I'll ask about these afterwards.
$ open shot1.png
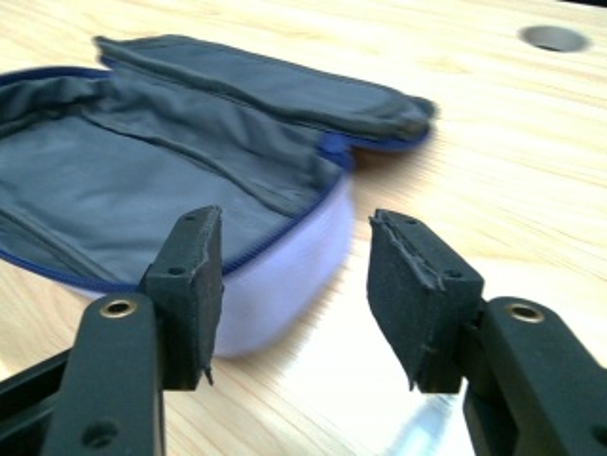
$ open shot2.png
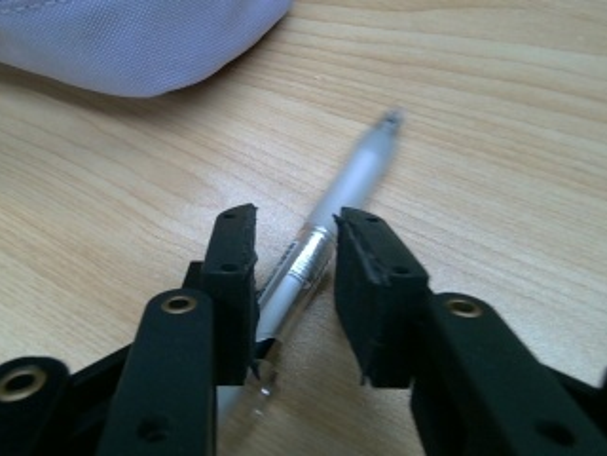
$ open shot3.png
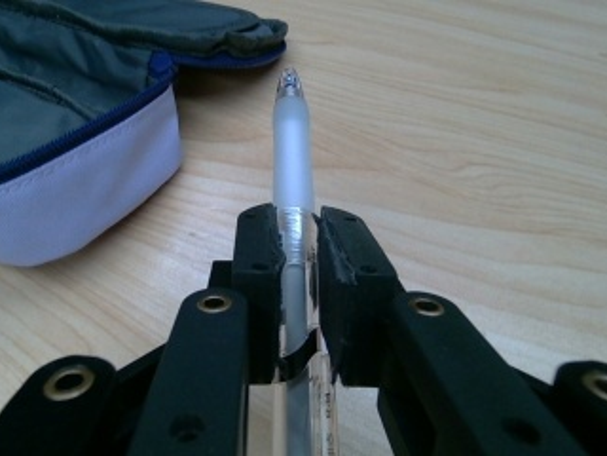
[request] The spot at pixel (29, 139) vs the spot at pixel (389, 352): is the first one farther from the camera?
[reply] yes
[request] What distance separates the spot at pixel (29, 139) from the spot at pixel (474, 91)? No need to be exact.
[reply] 9 inches
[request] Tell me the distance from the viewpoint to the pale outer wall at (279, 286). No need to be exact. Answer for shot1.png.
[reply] 6 inches
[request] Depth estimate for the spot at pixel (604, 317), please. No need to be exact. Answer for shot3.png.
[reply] 6 inches
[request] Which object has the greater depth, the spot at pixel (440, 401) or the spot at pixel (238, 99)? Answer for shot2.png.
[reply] the spot at pixel (238, 99)
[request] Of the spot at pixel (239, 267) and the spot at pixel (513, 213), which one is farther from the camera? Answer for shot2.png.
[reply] the spot at pixel (513, 213)
